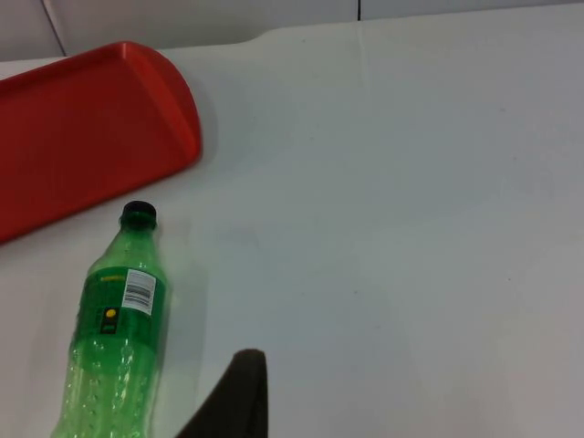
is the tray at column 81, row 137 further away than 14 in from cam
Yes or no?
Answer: yes
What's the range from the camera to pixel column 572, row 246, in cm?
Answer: 47.5 cm
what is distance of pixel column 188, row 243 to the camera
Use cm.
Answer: 51.0 cm
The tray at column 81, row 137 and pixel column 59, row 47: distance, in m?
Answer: 0.215 m
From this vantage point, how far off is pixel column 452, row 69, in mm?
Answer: 645 mm
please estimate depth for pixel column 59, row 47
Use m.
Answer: 0.750 m
